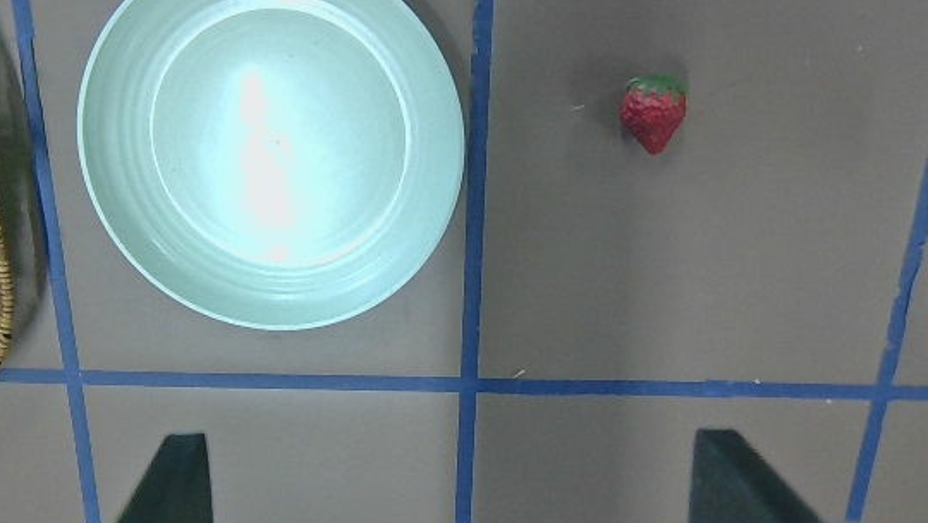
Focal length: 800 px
Input: Please work out how wide the small red strawberry at x=655, y=100 is. [m]
Output: Close to 0.031 metres.
Input: Please report the distance between the lens and the small red strawberry at x=655, y=100. [m]
Output: It's about 0.394 metres away.
